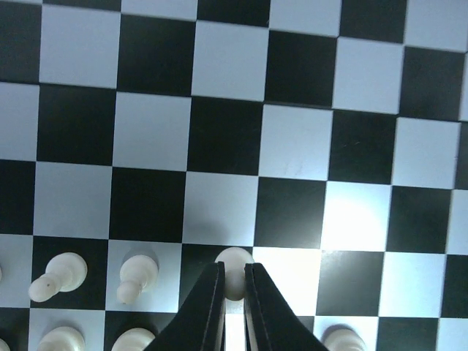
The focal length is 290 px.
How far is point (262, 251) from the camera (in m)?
0.128
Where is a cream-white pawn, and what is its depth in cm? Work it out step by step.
Position in the image: (66, 273)
Edges: (30, 286), (86, 264)
Apparent span = sqrt((86 - 30)^2 + (286 - 264)^2) = 60 px
True span ≈ 2.3 cm
Depth = focal length * true span / apparent span = 290 * 2.3 / 60 = 11.1 cm
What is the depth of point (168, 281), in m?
0.126
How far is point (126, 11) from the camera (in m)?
0.119
